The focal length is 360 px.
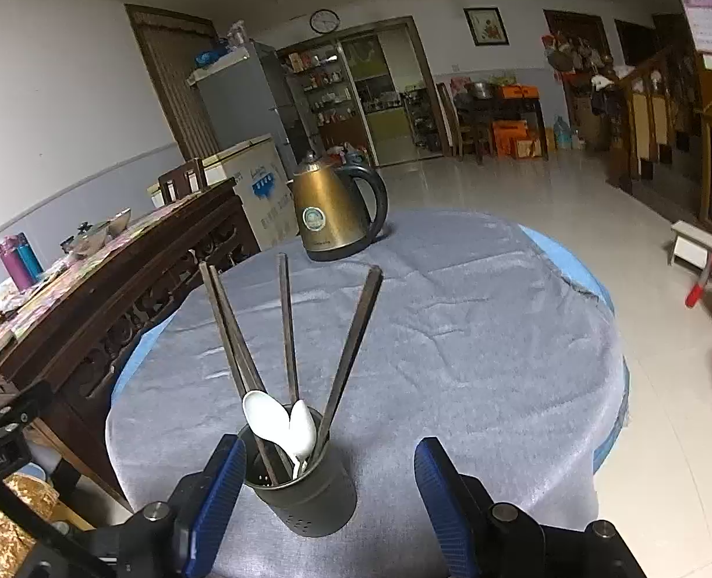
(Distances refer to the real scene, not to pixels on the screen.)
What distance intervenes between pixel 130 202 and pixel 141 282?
1565 mm

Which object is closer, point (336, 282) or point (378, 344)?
point (378, 344)

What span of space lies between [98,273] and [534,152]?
4.388 m

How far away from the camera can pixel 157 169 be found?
216.3cm

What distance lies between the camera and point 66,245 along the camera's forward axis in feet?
3.271

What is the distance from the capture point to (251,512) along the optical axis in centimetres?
29.0

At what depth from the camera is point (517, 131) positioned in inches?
145.08

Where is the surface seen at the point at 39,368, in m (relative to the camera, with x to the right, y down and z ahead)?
(-0.533, 0.109, 0.417)

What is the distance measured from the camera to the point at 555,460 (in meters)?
0.263

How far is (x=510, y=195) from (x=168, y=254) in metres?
2.572

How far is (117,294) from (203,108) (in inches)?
114.49

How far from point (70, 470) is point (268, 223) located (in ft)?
6.197

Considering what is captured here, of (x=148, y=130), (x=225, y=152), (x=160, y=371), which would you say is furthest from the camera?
(x=148, y=130)

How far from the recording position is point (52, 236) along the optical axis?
1.273 meters

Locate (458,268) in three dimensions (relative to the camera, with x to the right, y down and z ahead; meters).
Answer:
(0.176, -0.038, 0.601)

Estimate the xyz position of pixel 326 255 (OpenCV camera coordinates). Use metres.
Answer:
(-0.061, -0.071, 0.763)

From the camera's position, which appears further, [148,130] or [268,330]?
[148,130]

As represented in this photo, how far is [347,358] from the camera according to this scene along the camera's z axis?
0.214 m

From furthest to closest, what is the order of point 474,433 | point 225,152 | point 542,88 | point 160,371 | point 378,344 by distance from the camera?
point 542,88 > point 225,152 > point 160,371 > point 378,344 > point 474,433

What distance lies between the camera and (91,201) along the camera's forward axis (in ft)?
5.078

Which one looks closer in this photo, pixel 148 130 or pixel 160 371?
pixel 160 371

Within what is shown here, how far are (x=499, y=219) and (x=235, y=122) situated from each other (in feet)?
9.403

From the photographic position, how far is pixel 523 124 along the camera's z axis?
11.901ft
